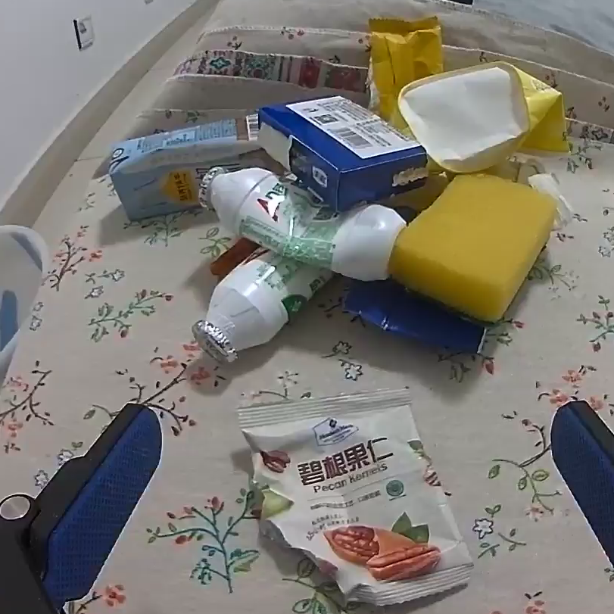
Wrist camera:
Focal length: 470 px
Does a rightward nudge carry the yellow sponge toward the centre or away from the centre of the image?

Away from the centre

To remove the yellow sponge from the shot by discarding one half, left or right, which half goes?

Right

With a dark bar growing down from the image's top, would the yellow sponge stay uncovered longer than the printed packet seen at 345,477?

No

